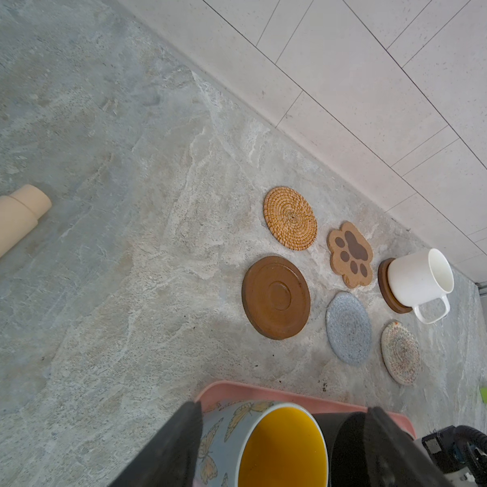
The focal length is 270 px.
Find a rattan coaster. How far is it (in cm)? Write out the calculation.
Location: (290, 218)
Opposite edges: (268, 193), (312, 243)
Size in the image = sqrt((312 - 268)^2 + (243 - 193)^2) = 67 px
Physical size: about 10.6 cm
Distance from the camera = focal length * physical size / size in the image = 270 * 10.6 / 67 = 42.7 cm
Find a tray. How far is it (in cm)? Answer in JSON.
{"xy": [225, 389], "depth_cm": 30.1}
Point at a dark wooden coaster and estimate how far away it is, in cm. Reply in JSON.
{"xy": [276, 295], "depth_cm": 38.6}
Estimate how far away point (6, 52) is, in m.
0.29
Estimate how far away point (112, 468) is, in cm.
23.8
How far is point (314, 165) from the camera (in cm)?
54.2
